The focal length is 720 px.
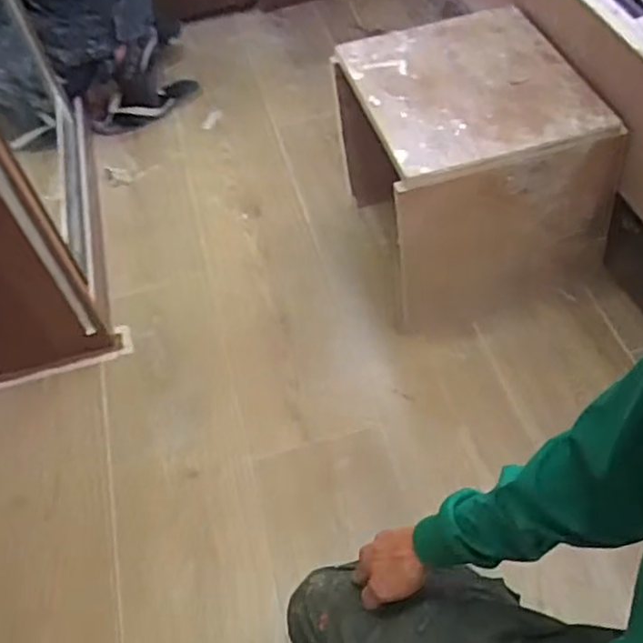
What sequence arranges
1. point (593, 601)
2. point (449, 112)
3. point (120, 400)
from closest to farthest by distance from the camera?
point (593, 601)
point (449, 112)
point (120, 400)

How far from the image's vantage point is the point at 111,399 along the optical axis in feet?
3.741

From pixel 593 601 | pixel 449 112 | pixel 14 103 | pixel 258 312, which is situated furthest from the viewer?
pixel 14 103

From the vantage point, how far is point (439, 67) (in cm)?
110.3

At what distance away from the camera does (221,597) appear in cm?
94.3

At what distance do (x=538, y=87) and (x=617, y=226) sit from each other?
294mm

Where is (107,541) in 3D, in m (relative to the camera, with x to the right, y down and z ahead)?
(-0.292, 0.302, 0.988)

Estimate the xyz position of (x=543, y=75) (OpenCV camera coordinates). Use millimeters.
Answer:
(327, -362, 1056)

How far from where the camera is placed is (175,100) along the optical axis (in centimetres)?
172.2

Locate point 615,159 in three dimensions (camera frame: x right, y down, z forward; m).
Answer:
(0.413, -0.227, 0.995)

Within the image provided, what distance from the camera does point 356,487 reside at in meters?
1.021

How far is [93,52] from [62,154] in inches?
8.71

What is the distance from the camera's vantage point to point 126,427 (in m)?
1.105

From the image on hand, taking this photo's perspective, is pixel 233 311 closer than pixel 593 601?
No

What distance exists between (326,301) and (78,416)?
44.2cm

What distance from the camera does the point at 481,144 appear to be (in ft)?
3.186

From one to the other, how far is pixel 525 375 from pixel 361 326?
28.2 cm

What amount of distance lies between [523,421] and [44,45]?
1.116 m

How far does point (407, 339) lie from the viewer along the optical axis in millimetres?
1164

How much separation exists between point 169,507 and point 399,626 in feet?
1.582

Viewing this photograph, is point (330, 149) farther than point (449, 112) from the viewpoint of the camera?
Yes

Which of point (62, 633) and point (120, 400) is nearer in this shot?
point (62, 633)

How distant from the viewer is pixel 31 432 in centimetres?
111.1
